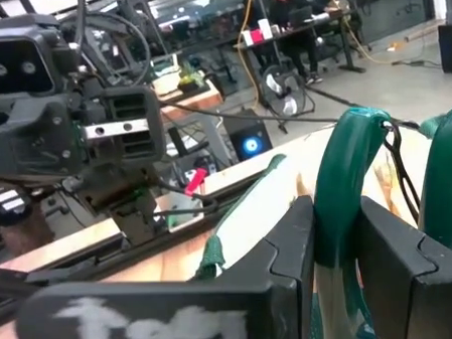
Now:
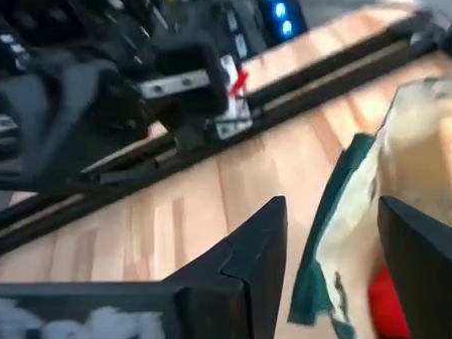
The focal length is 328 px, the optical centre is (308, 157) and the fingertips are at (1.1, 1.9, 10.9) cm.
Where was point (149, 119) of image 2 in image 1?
[87, 164]
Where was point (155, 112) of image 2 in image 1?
[95, 164]
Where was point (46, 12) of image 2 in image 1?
[18, 65]
